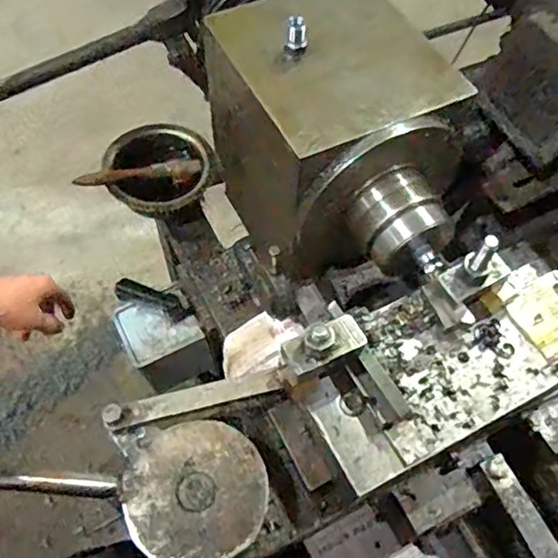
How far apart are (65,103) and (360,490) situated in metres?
1.714

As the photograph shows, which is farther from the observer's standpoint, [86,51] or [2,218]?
[2,218]

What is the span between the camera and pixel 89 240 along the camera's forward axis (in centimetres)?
162.2

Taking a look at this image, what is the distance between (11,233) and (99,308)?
38.3cm

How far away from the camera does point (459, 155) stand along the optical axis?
2.293 feet

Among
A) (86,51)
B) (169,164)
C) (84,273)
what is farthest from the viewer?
(84,273)

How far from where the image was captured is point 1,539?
125.8 cm

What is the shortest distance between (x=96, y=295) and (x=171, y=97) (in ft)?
2.369

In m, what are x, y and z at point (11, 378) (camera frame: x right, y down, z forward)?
(-0.630, 0.233, 1.374)

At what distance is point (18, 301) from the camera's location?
610mm

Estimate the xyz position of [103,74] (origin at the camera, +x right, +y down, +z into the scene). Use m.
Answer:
(-0.529, -0.616, 1.761)

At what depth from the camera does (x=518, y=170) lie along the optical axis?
671 millimetres

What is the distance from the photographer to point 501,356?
1.427ft

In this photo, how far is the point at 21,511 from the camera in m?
1.292

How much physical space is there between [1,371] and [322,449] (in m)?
1.181

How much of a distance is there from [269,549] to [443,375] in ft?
0.582

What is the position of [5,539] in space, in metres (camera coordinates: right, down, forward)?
(-0.590, 0.563, 1.261)

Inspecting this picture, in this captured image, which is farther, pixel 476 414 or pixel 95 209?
pixel 95 209

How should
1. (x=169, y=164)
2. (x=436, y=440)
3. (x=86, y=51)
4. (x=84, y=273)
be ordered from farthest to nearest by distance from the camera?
(x=84, y=273), (x=169, y=164), (x=86, y=51), (x=436, y=440)

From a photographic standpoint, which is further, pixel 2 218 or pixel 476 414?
pixel 2 218

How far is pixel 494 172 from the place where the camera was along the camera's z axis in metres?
0.679

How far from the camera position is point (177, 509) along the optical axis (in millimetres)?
405
